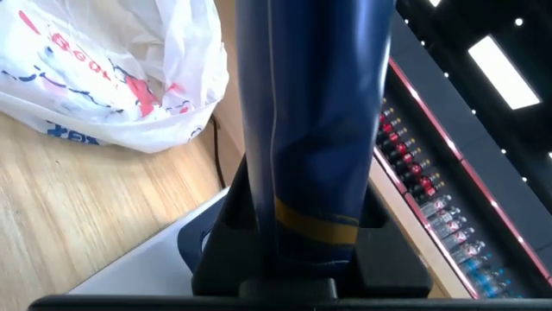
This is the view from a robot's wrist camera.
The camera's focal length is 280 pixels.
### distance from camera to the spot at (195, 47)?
About 13.5 inches

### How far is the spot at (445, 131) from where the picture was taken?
About 70.3 inches

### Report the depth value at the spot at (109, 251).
About 6.6 inches

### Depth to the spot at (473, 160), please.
About 69.2 inches

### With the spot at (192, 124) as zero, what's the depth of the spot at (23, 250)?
About -5.4 inches

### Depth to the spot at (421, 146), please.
About 69.5 inches

